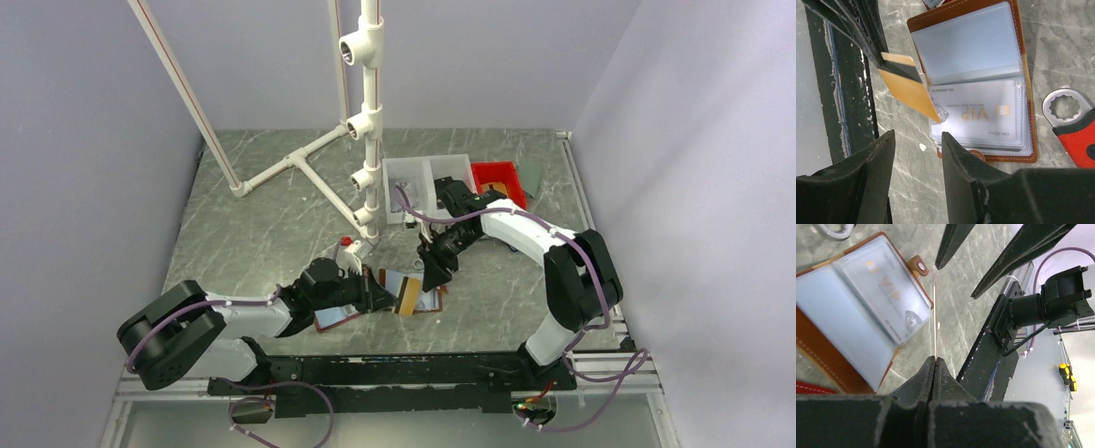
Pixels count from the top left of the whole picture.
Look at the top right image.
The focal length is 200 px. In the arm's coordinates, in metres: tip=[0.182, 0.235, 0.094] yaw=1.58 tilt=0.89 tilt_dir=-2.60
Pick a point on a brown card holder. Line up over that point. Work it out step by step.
Brown card holder: at (966, 46)
Going straight down, the gripper lands at: (955, 121)
Offset right in the image ≈ 0.015 m
Offset up in the image ≈ 0.071 m
Image right, in the arm's axes = (cos(yaw), sin(yaw)) = (cos(1.58), sin(1.58)) = (-0.009, 1.000)
Image up, in the arm's axes = (-sin(yaw), cos(yaw)) = (-1.000, -0.009)
Move = offset right × image right + offset up × image up = 0.015 × (-0.009, 1.000) + 0.071 × (-1.000, -0.009) = (-0.071, 0.014) m
Goal = tip + move = (0.182, 0.235) + (-0.071, 0.014) = (0.111, 0.249) m
Distance to move = √((-0.071)² + 0.014²) = 0.072 m
Lined up already (within 0.02 m)? 0.072 ≥ 0.02, so no
